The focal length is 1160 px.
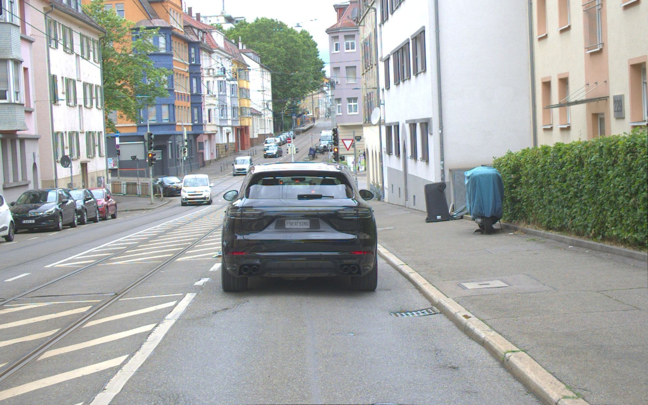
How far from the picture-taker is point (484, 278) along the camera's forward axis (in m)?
15.1

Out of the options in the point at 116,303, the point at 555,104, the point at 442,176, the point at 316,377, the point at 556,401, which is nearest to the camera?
the point at 556,401

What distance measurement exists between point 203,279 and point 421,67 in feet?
81.8

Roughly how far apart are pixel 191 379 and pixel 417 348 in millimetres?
2334

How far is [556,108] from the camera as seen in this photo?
110ft

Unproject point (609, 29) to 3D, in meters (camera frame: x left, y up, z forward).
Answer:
(-6.90, 4.04, 27.80)

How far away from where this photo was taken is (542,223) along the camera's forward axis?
22880mm

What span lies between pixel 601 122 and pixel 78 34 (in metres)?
42.3

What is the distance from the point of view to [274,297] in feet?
46.5

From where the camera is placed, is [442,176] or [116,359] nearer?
[116,359]

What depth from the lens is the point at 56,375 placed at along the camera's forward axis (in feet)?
29.8

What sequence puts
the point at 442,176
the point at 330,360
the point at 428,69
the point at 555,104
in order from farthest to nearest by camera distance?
the point at 428,69, the point at 442,176, the point at 555,104, the point at 330,360

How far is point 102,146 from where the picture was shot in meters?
69.9

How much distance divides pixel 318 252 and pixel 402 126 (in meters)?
36.0

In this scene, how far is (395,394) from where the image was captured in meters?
7.97

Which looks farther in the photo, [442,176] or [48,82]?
[48,82]

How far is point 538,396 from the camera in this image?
7750mm

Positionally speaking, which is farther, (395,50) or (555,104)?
(395,50)

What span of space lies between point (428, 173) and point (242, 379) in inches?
1257

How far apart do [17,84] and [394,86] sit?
16523mm

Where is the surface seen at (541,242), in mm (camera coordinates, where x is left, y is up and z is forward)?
(-3923, -781, 20665)

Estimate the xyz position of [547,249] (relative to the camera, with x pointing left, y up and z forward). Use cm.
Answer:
(-371, -83, 1905)

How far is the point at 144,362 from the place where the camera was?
375 inches
